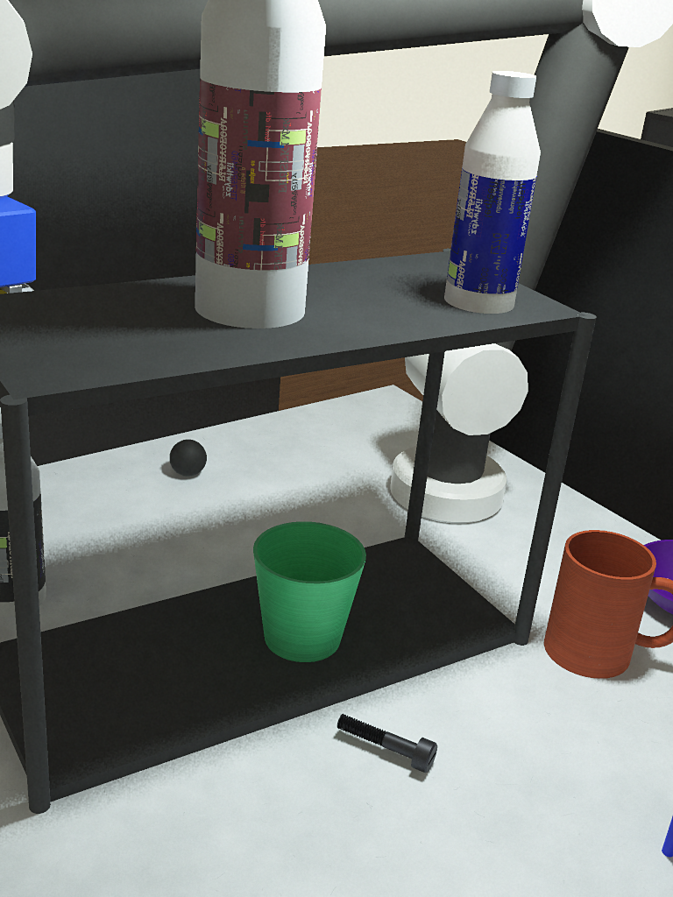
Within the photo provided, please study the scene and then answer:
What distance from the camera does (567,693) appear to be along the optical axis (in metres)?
0.839

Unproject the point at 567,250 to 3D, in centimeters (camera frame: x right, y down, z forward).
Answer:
(29.7, -25.4, 132.3)

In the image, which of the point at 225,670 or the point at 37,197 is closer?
the point at 225,670

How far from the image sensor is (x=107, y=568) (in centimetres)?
94.1

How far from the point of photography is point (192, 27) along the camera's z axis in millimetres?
786

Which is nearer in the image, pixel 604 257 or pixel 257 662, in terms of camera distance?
pixel 257 662

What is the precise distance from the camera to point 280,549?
85.3 cm

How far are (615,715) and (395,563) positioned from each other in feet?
0.810

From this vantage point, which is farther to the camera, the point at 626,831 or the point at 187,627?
the point at 187,627

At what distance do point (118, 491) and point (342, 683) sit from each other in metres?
0.372

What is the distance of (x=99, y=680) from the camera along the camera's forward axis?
0.789 m

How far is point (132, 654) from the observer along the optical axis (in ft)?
2.688

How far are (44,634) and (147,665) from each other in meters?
0.093

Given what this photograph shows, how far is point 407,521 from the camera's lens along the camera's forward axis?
1006mm

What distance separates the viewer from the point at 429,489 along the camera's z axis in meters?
1.055

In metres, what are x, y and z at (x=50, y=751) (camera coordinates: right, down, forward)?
(-0.200, 0.212, 0.720)

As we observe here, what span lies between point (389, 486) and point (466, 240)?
0.440m
